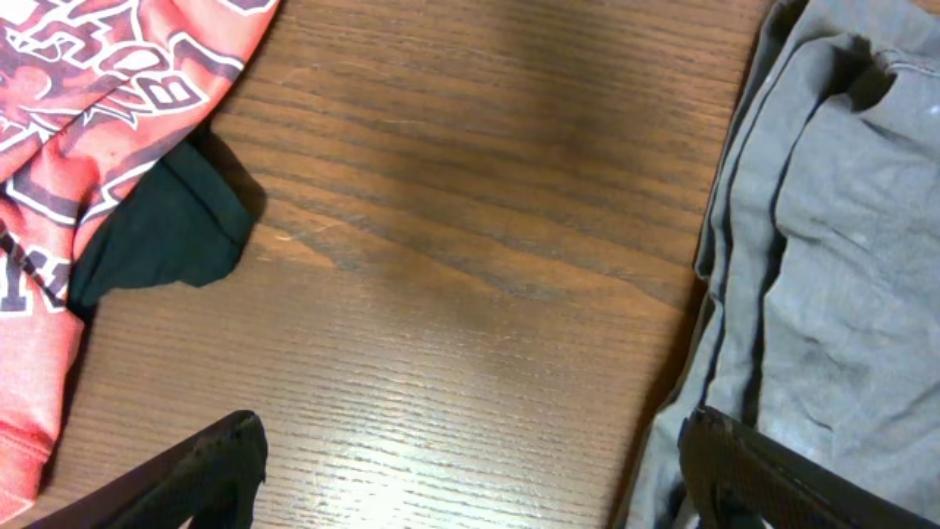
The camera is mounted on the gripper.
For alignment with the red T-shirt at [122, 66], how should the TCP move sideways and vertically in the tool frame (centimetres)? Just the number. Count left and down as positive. [14.4, -6.0]
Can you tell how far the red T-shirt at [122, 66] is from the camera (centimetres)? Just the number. 19.5
